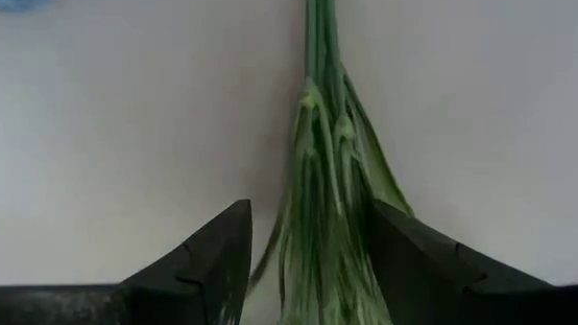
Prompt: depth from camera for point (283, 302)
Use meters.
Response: 0.125

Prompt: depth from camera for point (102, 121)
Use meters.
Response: 0.091

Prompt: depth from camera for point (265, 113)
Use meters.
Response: 0.097

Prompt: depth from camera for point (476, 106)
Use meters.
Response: 0.105

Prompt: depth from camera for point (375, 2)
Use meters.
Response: 0.090

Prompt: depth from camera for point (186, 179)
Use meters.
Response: 0.101

